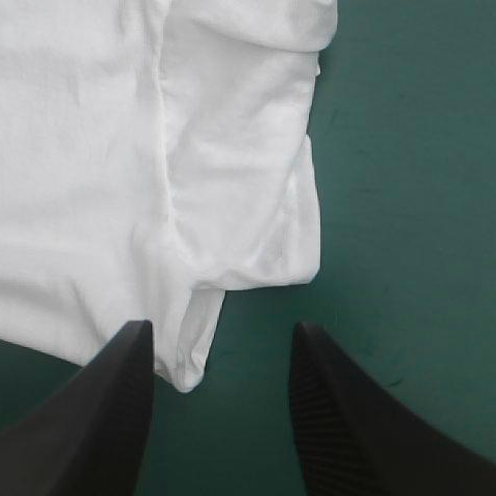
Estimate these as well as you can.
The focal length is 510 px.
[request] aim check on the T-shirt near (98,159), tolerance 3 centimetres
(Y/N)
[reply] N
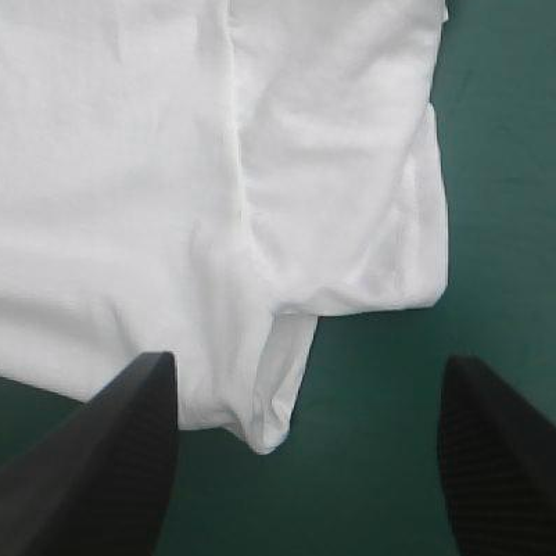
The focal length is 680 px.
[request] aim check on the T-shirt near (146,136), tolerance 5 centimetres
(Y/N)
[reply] N
